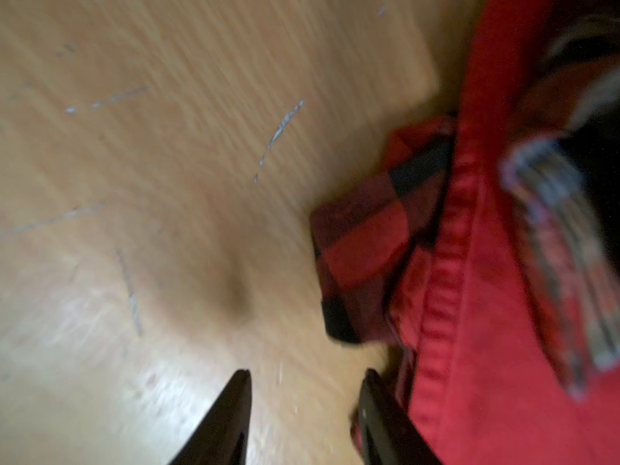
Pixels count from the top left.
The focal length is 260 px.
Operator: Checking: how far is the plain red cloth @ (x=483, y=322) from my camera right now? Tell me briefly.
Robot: 10.5cm from the camera.
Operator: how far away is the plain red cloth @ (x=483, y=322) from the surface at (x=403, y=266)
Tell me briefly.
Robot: Straight line: 3.5cm.
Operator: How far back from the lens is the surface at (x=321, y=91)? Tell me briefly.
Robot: That's 10.9cm.
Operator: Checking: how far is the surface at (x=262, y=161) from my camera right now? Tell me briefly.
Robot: Looks like 10.4cm.
